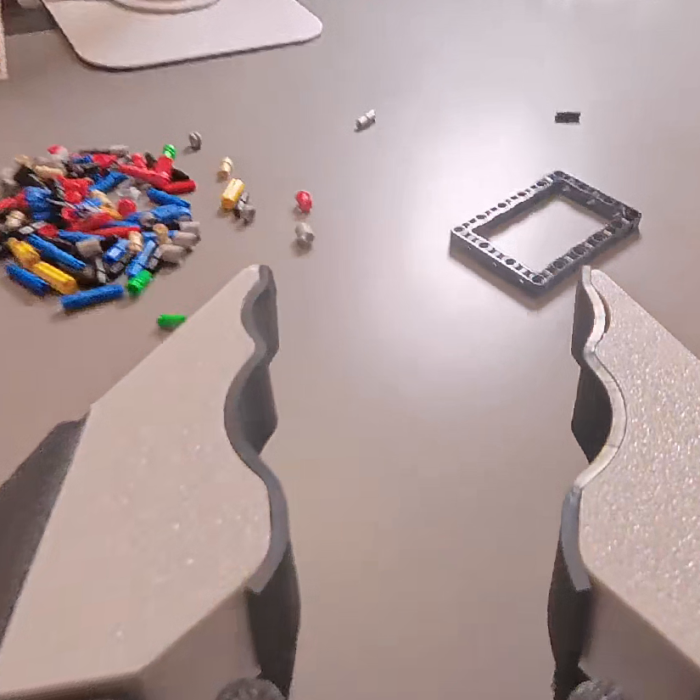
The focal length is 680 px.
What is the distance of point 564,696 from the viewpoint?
0.183m

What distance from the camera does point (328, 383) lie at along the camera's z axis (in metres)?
0.265

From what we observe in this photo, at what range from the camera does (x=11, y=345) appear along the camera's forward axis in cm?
28.0

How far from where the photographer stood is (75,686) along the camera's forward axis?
0.065m

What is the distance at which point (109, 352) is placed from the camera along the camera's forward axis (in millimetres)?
278

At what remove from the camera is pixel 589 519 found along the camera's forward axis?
2.97 inches

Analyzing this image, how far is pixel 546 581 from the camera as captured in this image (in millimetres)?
207

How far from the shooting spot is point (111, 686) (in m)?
0.065
